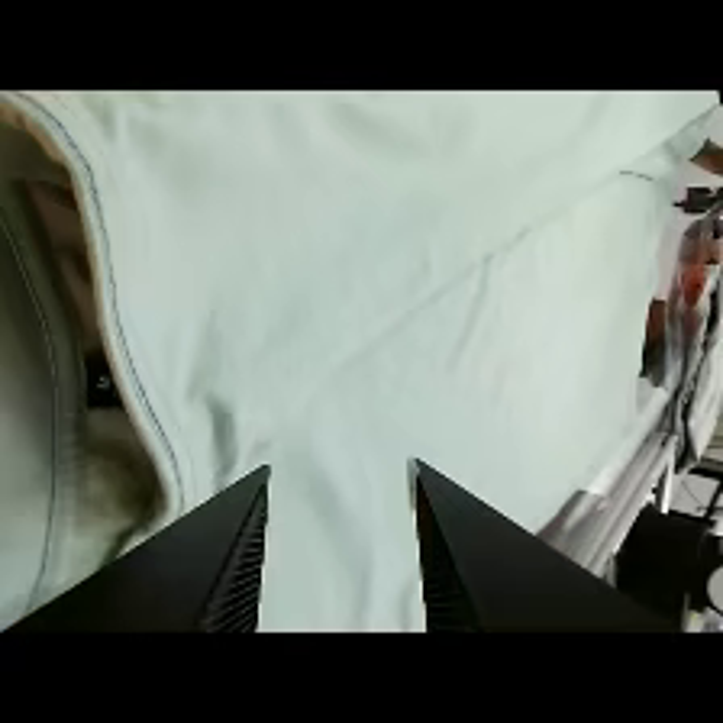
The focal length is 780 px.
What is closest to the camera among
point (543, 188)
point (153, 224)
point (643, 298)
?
point (153, 224)

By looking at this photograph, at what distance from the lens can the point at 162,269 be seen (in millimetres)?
251

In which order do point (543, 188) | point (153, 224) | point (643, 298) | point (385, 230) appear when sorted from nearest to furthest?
point (153, 224) < point (385, 230) < point (543, 188) < point (643, 298)

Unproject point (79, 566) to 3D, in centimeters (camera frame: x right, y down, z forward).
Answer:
(-8.2, 6.1, 24.5)

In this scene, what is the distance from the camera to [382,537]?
40.7 centimetres

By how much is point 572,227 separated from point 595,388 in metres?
0.187

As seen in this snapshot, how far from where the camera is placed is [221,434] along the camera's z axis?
28.7cm

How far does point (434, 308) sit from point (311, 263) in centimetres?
11.1

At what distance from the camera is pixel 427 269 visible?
15.25 inches

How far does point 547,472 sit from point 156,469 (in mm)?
429

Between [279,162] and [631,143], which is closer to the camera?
[279,162]

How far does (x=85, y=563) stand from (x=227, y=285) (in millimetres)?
104

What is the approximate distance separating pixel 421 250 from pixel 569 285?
0.230m

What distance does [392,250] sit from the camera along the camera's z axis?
0.358 metres

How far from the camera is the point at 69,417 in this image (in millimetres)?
231

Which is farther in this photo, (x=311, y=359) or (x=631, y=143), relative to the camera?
(x=631, y=143)

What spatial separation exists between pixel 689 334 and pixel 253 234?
0.796 metres

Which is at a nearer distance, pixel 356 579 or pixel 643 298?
pixel 356 579

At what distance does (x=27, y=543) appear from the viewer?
9.00 inches

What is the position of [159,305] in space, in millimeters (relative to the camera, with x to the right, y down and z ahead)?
(-57, -22, 251)

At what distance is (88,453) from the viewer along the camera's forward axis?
240mm

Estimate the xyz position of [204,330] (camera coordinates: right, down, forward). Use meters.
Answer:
(-0.046, -0.015, 0.271)

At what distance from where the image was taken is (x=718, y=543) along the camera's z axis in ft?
2.595
